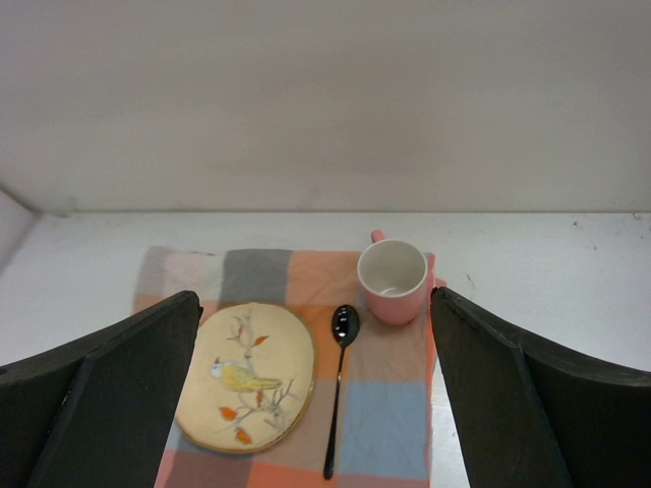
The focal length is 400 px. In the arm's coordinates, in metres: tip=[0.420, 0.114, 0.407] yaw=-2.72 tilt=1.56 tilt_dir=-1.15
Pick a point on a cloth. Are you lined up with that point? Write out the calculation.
Cloth: at (385, 411)
Going straight down, the gripper lands at: (390, 474)
Offset right in the image ≈ 0.000 m
Offset up in the image ≈ 0.067 m
Image right, in the arm's axes = (cos(yaw), sin(yaw)) = (cos(-2.72), sin(-2.72)) = (-0.912, -0.409)
Image up, in the arm's axes = (-sin(yaw), cos(yaw)) = (0.409, -0.912)
Move = offset right × image right + offset up × image up = 0.000 × (-0.912, -0.409) + 0.067 × (0.409, -0.912) = (0.027, -0.061) m
Target = tip + move = (0.420, 0.114) + (0.027, -0.061) = (0.447, 0.053) m
Length of the move = √(0.027² + (-0.061)²) = 0.067 m
Lined up (within 0.02 m)? 0.067 ≥ 0.02, so no
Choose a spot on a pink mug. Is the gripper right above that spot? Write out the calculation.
Pink mug: at (392, 268)
Going straight down, the gripper lands at: (390, 474)
Offset right in the image ≈ 0.030 m
Offset up in the image ≈ 0.241 m
Image right, in the arm's axes = (cos(yaw), sin(yaw)) = (cos(-2.72), sin(-2.72)) = (-0.912, -0.409)
Image up, in the arm's axes = (-sin(yaw), cos(yaw)) = (0.409, -0.912)
Move = offset right × image right + offset up × image up = 0.030 × (-0.912, -0.409) + 0.241 × (0.409, -0.912) = (0.071, -0.232) m
Target = tip + move = (0.420, 0.114) + (0.071, -0.232) = (0.491, -0.118) m
Length of the move = √(0.071² + (-0.232)²) = 0.243 m
Lined up (within 0.02 m)? 0.243 ≥ 0.02, so no
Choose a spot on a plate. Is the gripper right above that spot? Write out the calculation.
Plate: at (247, 388)
Going straight down, the gripper lands at: (390, 474)
Offset right in the image ≈ -0.176 m
Offset up in the image ≈ 0.109 m
Image right, in the arm's axes = (cos(yaw), sin(yaw)) = (cos(-2.72), sin(-2.72)) = (-0.912, -0.409)
Image up, in the arm's axes = (-sin(yaw), cos(yaw)) = (0.409, -0.912)
Move = offset right × image right + offset up × image up = -0.176 × (-0.912, -0.409) + 0.109 × (0.409, -0.912) = (0.205, -0.027) m
Target = tip + move = (0.420, 0.114) + (0.205, -0.027) = (0.625, 0.087) m
Length of the move = √(0.205² + (-0.027)²) = 0.207 m
Lined up (within 0.02 m)? 0.207 ≥ 0.02, so no
